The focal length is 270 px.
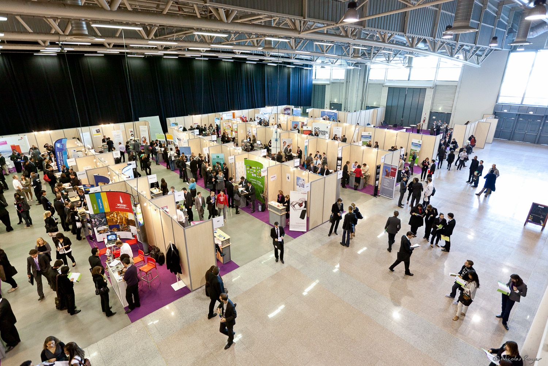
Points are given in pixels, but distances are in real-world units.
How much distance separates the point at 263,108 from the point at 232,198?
19365 millimetres

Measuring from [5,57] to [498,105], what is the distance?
1322 inches

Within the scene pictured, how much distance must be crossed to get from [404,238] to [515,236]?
504cm

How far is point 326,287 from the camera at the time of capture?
643 cm

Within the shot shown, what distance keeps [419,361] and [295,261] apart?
346 centimetres

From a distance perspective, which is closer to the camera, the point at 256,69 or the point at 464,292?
the point at 464,292

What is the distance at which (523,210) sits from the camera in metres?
10.2

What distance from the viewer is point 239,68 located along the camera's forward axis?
27.2 meters

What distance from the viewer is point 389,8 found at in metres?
9.34

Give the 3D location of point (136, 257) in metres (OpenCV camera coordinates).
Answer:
(-3.59, 1.94, 6.94)

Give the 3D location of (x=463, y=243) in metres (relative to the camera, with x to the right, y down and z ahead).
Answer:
(5.78, 1.85, 8.12)

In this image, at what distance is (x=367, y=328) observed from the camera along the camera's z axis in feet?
17.5

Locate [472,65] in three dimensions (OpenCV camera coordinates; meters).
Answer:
(14.47, -8.53, 19.44)

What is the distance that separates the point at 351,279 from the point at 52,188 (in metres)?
13.7

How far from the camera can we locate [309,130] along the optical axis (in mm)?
19297

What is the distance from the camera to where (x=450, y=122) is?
23.6 meters

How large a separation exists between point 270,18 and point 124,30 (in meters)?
8.99

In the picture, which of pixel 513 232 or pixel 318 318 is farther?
pixel 513 232

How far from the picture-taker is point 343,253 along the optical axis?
305 inches

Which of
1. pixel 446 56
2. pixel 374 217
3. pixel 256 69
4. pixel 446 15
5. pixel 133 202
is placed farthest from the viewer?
pixel 256 69

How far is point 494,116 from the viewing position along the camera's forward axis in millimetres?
21031

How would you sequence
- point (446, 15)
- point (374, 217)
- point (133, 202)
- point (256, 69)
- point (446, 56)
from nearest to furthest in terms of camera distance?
point (133, 202) → point (374, 217) → point (446, 15) → point (446, 56) → point (256, 69)

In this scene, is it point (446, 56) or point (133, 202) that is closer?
point (133, 202)
